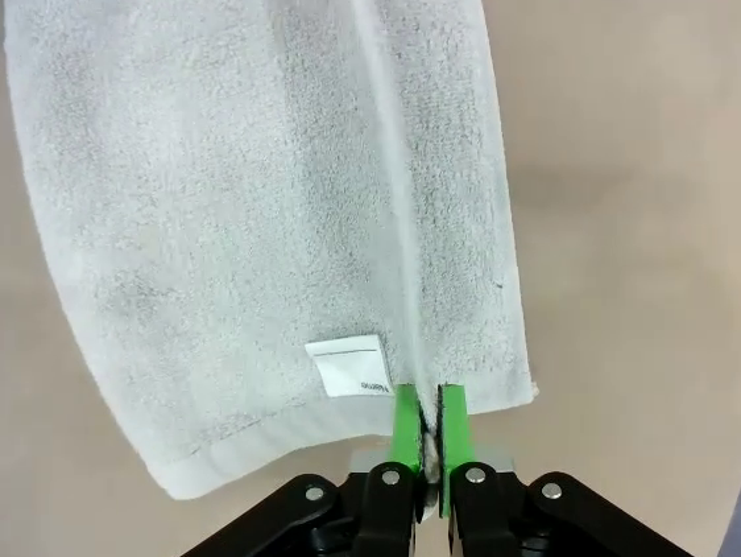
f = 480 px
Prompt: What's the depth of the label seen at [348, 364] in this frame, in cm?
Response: ~18.5 cm.

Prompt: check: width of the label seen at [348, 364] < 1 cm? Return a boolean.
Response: False

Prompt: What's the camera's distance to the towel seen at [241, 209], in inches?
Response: ~6.4 in.

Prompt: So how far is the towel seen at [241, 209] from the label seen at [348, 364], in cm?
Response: ~7.2 cm.

